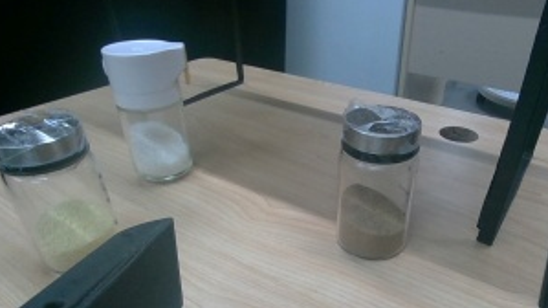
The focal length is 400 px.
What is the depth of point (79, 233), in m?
0.311
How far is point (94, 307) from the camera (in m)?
0.060
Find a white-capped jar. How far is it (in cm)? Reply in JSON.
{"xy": [149, 109], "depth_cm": 40.2}
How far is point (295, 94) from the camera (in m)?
0.696
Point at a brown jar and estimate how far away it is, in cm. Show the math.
Position in the image: (378, 180)
Edges: (368, 259), (383, 106)
Span in the image = sqrt((383 - 368)^2 + (259 - 106)^2) = 154 px
True span: about 12.6 cm
Distance from the camera = focal length * true span / span in the image = 400 * 12.6 / 154 = 32.7 cm
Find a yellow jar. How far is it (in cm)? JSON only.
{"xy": [54, 187], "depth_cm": 28.5}
